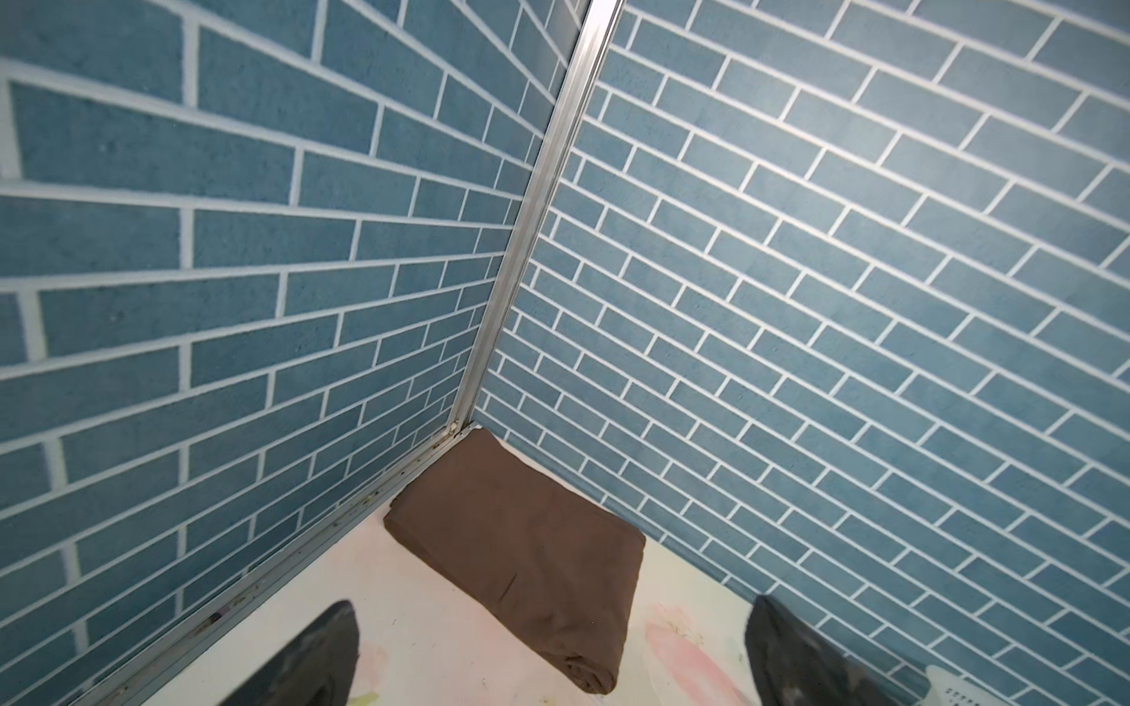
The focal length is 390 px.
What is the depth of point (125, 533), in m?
0.286
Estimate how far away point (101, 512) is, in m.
0.262
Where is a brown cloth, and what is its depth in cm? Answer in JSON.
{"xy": [535, 552], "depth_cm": 52.5}
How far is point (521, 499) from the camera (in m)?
0.582
